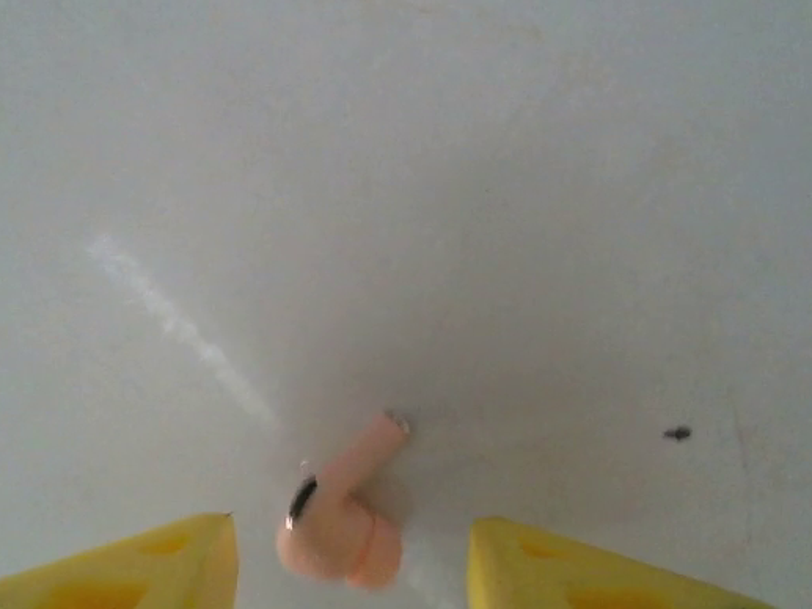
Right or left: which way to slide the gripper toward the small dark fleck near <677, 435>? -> Confirmed: right.
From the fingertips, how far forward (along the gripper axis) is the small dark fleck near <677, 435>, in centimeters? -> The small dark fleck near <677, 435> is 1.3 centimeters ahead.
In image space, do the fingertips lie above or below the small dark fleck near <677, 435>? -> In the camera image, the fingertips are below the small dark fleck near <677, 435>.
